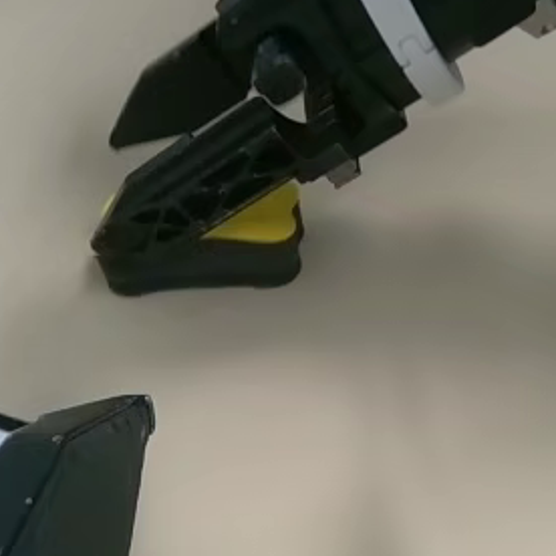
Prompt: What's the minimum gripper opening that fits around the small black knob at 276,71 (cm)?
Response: 1.6 cm

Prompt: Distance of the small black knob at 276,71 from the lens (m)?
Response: 0.205 m

